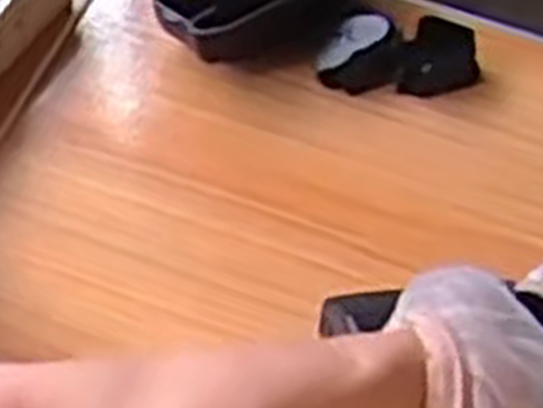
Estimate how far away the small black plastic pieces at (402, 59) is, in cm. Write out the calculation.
Opposite edges: (314, 64), (481, 71)
Actual size ≈ 7.6 cm
Size in pixels = sqrt((481 - 314)^2 + (71 - 64)^2) = 167 px
Focal length ≈ 1290 px
Depth = focal length * actual size / size in pixels = 1290 * 7.6 / 167 = 58.7 cm
